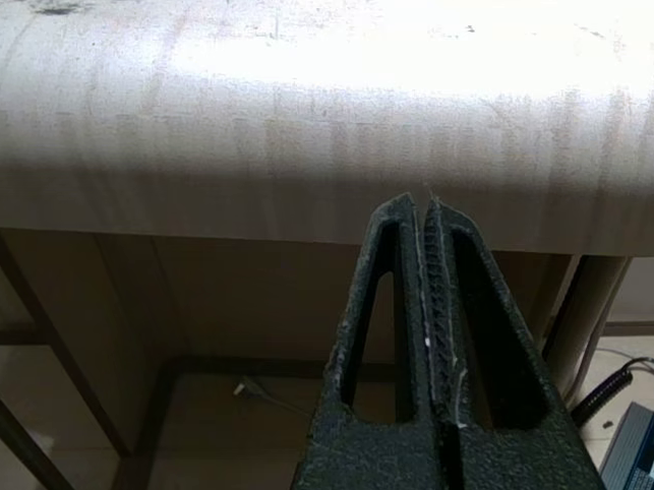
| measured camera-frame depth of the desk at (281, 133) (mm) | 263 |
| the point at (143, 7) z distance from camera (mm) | 290 |
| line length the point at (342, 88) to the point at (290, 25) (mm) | 41 |
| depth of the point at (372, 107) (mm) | 256 |
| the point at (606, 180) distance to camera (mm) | 255 |
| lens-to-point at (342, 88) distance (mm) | 259 |
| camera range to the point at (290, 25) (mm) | 277 |
